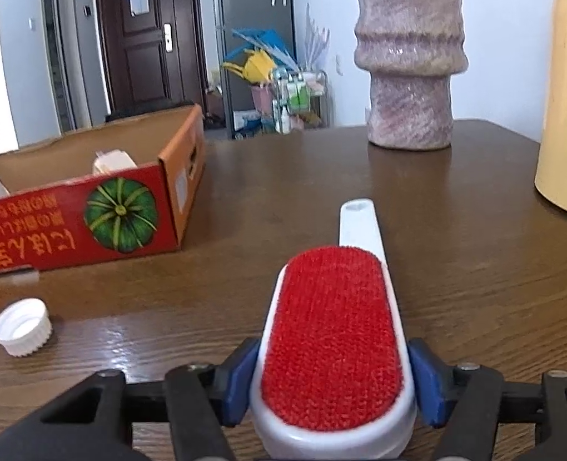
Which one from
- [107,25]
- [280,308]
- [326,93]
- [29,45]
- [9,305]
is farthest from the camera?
[107,25]

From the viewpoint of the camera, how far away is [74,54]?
11.200ft

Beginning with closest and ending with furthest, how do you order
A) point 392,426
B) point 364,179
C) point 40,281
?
1. point 392,426
2. point 40,281
3. point 364,179

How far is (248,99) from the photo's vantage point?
9.359 feet

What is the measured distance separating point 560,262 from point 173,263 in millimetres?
274

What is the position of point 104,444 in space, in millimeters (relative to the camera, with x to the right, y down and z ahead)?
(-31, 35, 58)

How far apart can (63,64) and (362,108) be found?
3.132 metres

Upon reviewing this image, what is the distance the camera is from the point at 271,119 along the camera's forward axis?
2.304 metres

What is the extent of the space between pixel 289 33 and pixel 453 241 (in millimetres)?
2840

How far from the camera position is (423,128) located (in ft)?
1.483

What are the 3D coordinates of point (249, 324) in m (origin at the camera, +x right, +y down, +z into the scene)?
(-0.019, 0.051, 0.224)

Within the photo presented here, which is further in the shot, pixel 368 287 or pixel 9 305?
pixel 9 305

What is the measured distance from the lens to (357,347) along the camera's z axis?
0.382 feet

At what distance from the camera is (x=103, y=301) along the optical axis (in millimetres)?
257

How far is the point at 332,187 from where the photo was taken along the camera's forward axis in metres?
0.387

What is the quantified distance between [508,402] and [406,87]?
0.420 metres

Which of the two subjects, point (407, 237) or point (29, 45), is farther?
point (29, 45)

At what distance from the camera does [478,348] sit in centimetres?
18.3

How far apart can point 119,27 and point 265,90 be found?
2.718m

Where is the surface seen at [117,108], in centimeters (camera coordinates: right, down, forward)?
(-194.2, -140.1, 437.6)

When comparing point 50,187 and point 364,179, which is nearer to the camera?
point 50,187

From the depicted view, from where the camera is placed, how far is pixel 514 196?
33.7 centimetres

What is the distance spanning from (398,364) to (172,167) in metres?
0.231
